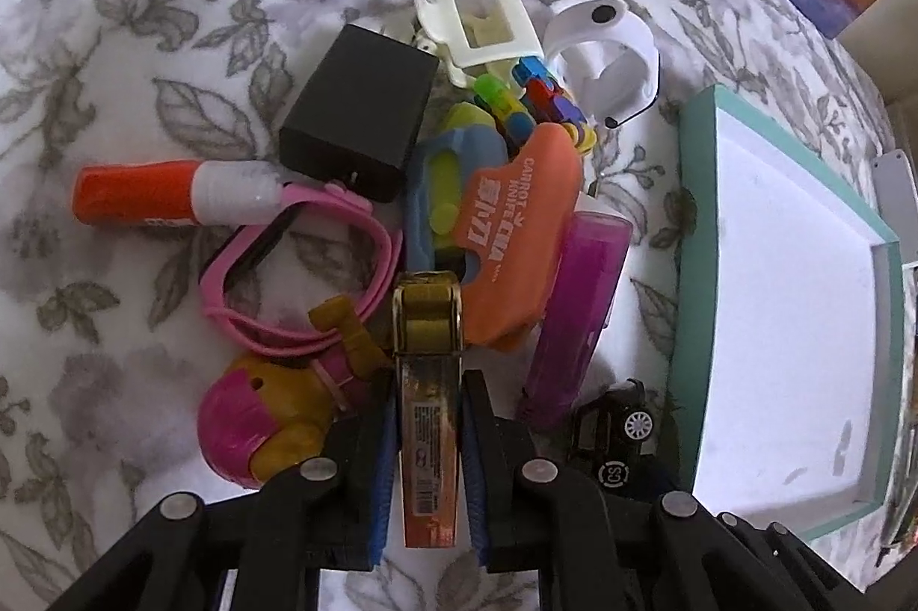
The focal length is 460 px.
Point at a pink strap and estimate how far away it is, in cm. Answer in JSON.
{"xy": [303, 273], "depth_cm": 15.1}
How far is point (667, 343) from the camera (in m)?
0.182
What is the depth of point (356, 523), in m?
0.069
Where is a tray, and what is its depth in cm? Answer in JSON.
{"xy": [789, 303], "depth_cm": 20.7}
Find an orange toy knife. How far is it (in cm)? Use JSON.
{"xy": [512, 228], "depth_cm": 12.4}
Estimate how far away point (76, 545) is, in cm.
10.8
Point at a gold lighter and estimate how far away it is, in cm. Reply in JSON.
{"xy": [427, 378], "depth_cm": 10.2}
